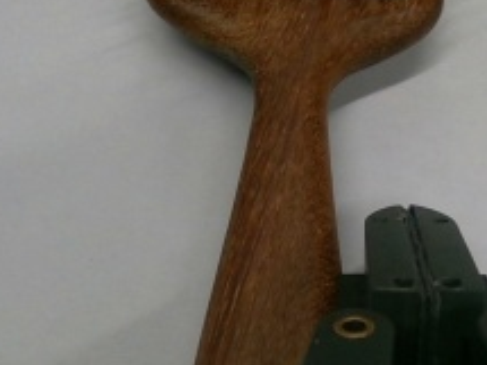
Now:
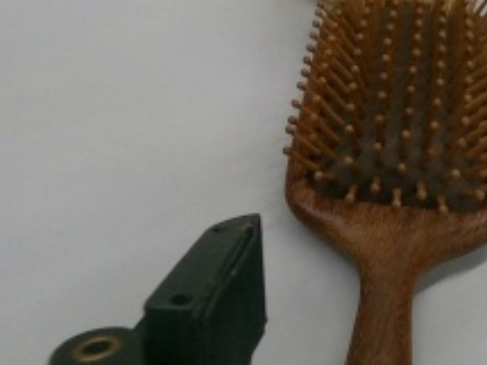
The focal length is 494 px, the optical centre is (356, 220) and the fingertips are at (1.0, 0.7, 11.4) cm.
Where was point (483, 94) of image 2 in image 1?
out of view
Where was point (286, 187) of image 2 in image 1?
out of view
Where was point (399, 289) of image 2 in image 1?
[307, 86]
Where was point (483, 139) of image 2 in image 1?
out of view
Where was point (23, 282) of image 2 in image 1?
out of view
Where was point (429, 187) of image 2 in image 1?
out of view
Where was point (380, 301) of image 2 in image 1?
[282, 101]
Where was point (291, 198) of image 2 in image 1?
out of view
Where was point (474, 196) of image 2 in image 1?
out of view
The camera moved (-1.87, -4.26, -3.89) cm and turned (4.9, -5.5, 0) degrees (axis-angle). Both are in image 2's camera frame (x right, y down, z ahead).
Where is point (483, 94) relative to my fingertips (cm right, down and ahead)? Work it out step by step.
Match in image 1: out of view, so can't triangulate
Estimated depth ≈ 19.2 cm
Right of the camera = (x − centre x) × depth ÷ focal length = (483 − 356) × 19.2 ÷ 494 = 4.9 cm
Down from the camera = (y − centre y) × depth ÷ focal length = (94 − 220) × 19.2 ÷ 494 = -4.9 cm
From the fingertips = (right, down, depth) − fingertips = (4.9, -4.9, 19.2) − (1.0, 0.7, 11.4) = (3.9, -5.6, 7.8) cm
Would closing now pinch that exact spot? no
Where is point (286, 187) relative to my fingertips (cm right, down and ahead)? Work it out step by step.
Match in image 1: out of view, so can't triangulate
Estimated depth ≈ 17.7 cm
Right of the camera = (x − centre x) × depth ÷ focal length = (286 − 356) × 17.7 ÷ 494 = -2.5 cm
Down from the camera = (y − centre y) × depth ÷ focal length = (187 − 220) × 17.7 ÷ 494 = -1.2 cm
From the fingertips = (right, down, depth) − fingertips = (-2.5, -1.2, 17.7) − (1.0, 0.7, 11.4) = (-3.5, -1.9, 6.3) cm
Would closing now pinch that exact spot? no
